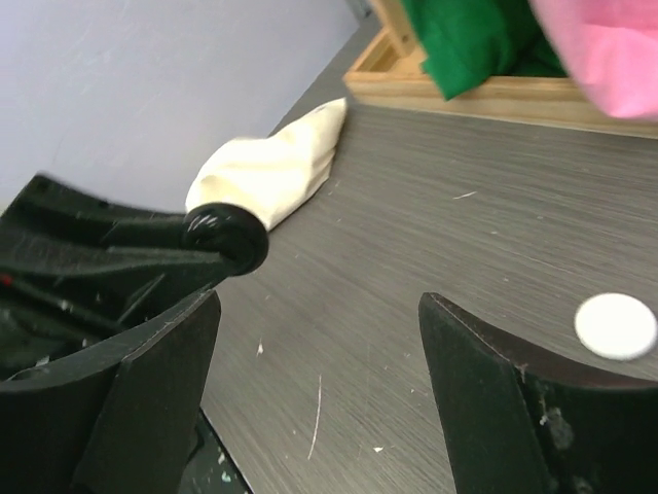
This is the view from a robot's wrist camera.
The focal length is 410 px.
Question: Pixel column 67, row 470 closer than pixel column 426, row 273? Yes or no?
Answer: Yes

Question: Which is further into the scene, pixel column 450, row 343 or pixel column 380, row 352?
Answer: pixel column 380, row 352

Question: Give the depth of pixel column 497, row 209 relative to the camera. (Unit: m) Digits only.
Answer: 0.408

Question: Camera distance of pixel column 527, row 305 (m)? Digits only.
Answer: 0.343

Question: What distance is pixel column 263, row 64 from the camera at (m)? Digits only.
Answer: 0.756

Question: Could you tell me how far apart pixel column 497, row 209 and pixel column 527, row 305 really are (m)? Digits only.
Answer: 0.110

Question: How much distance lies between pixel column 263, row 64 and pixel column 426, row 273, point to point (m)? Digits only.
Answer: 0.552

